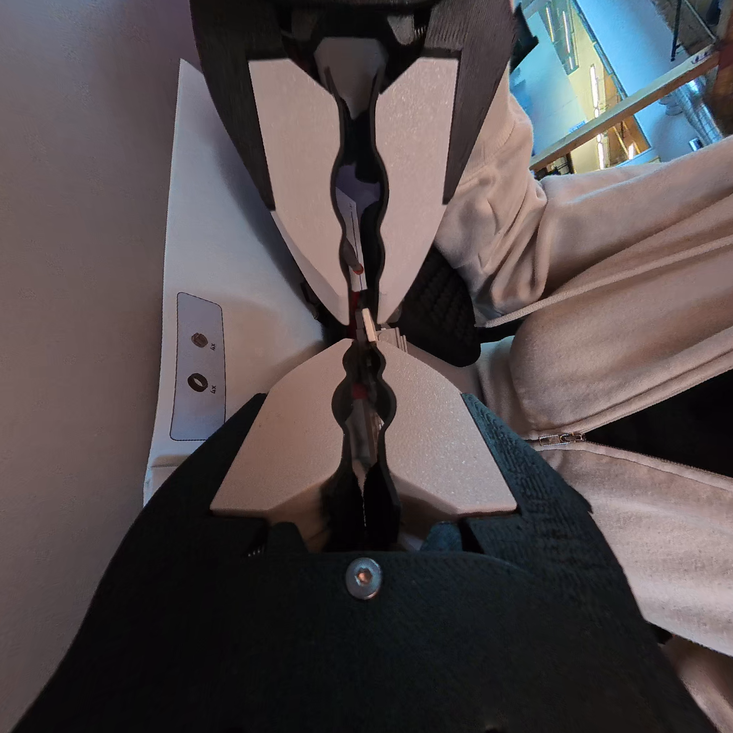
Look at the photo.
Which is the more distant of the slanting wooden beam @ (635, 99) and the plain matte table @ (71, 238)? the slanting wooden beam
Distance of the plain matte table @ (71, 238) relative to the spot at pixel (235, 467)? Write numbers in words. nine centimetres
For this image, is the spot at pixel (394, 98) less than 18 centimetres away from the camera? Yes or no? yes
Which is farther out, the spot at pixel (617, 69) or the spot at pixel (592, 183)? the spot at pixel (617, 69)
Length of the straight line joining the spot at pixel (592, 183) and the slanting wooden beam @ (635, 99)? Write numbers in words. five hundred nineteen centimetres
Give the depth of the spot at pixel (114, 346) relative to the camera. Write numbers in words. ten centimetres
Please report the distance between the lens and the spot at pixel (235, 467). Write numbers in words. seven centimetres
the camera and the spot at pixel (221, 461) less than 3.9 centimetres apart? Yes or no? no
